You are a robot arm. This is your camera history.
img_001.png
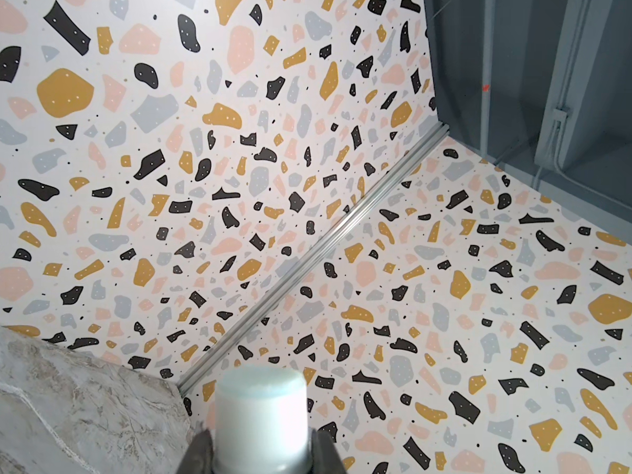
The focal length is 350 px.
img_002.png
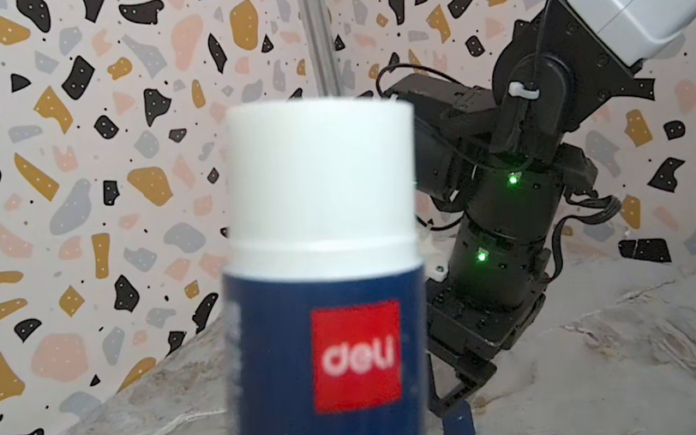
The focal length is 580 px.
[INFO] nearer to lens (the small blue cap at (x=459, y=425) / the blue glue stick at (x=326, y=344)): the blue glue stick
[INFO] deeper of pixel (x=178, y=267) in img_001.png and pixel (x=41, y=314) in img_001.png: pixel (x=178, y=267) in img_001.png
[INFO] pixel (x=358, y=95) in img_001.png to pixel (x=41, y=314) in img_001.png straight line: 72.6 centimeters
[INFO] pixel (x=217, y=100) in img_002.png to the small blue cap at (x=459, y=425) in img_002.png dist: 50.0 centimeters
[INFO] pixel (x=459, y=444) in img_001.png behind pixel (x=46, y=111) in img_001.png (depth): 25.9 centimeters
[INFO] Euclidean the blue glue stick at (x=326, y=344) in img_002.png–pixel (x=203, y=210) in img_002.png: 73.3 centimeters
